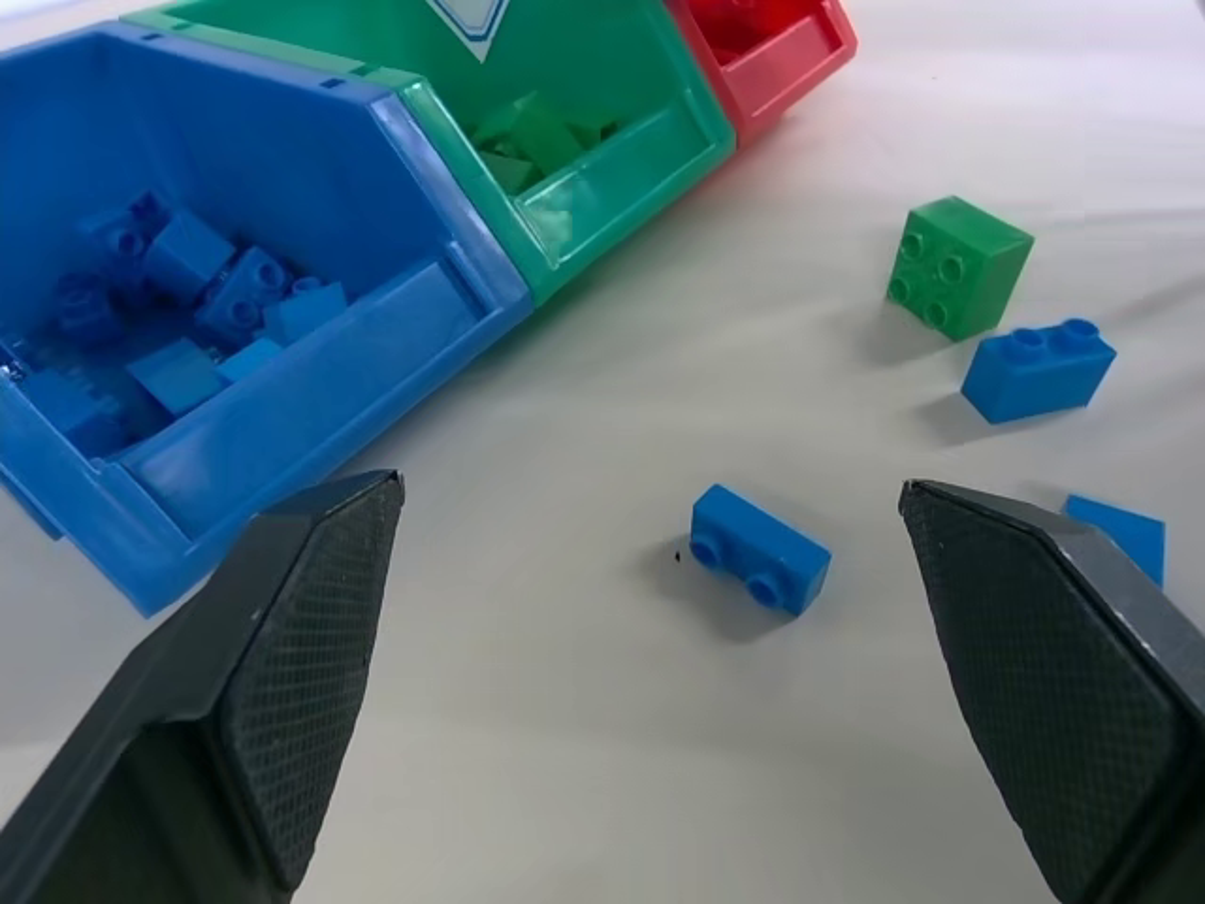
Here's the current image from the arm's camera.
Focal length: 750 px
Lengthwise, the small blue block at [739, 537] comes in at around 3.3 centimeters.
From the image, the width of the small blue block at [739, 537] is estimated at 1.7 centimeters.
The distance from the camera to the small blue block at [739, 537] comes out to 17.2 centimeters.
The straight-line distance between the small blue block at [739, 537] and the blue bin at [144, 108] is 24.6 centimeters.
